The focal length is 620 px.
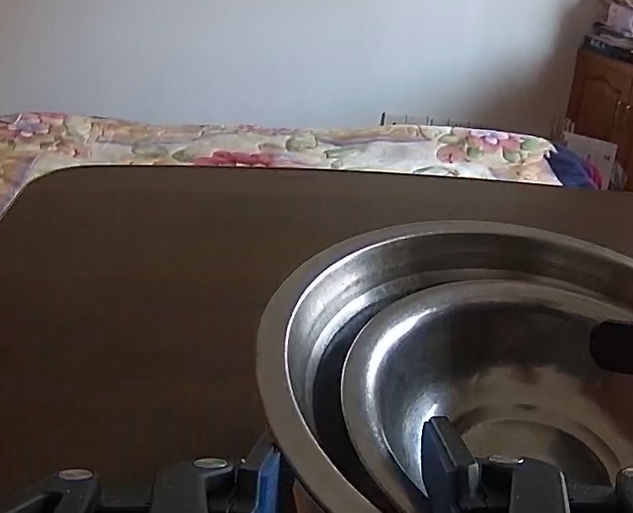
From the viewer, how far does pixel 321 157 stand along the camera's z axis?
1.336 metres

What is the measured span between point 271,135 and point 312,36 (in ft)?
2.603

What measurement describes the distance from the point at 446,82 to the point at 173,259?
201.5 cm

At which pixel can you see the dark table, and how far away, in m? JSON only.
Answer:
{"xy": [110, 297], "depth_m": 0.329}

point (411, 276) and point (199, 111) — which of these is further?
point (199, 111)

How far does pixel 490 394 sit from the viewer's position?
0.212 m

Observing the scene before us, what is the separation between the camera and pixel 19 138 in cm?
119.9

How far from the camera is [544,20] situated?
211.4 centimetres

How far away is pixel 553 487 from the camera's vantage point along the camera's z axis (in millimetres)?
86

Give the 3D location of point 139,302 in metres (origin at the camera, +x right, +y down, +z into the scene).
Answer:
(-0.096, 0.024, 0.327)

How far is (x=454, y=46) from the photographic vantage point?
2134 millimetres

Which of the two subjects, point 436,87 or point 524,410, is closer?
point 524,410

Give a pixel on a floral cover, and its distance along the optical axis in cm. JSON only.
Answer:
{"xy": [234, 140], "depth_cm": 137.6}

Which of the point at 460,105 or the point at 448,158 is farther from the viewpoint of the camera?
the point at 460,105

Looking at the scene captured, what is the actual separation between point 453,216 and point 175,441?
0.963 feet

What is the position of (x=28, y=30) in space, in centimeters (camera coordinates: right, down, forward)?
(-100.7, -79.1, 188.9)

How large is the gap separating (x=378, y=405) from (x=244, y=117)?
2080 millimetres

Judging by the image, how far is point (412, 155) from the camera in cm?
138.9

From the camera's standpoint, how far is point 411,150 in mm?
1406
